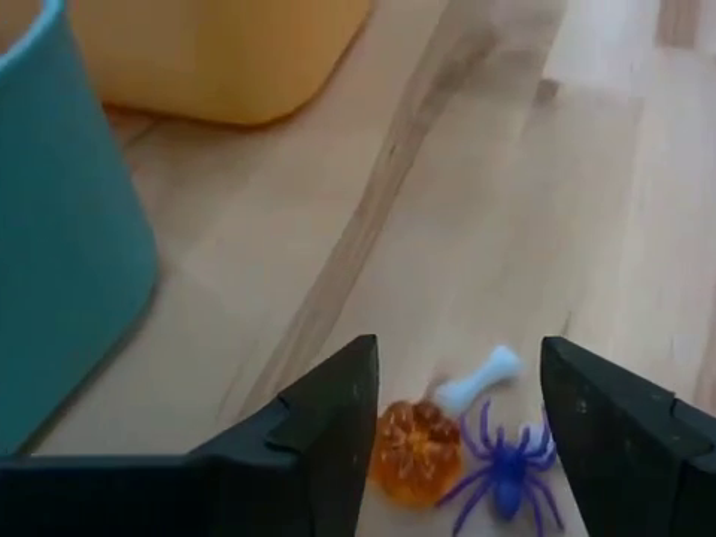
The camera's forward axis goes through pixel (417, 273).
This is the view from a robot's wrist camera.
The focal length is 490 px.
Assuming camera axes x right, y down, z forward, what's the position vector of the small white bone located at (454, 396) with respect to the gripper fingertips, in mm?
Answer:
[-1, 13, 16]
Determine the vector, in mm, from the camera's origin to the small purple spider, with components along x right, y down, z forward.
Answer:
[21, 48, 114]
